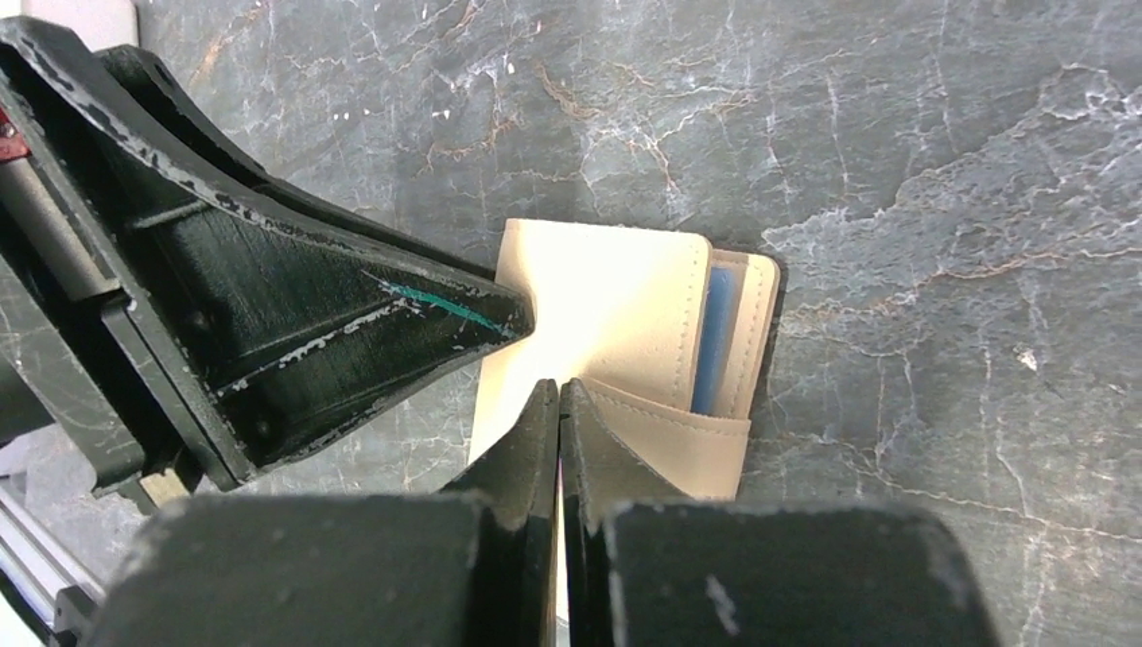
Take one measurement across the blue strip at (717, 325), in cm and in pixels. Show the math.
Physical span ≈ 3.6 cm
Edge pixels: (705, 413), (726, 267)
Apparent span = √((726 - 705)² + (413 - 267)²) = 148 px
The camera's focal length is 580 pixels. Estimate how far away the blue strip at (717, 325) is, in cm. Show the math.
Depth = focal length × physical span / apparent span = 580 × 3.6 / 148 = 14.1 cm
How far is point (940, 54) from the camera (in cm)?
12.7
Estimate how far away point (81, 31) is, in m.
0.369
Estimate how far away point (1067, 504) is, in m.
0.114
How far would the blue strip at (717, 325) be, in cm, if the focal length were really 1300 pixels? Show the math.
Depth = focal length × physical span / apparent span = 1300 × 3.6 / 148 = 31.6 cm
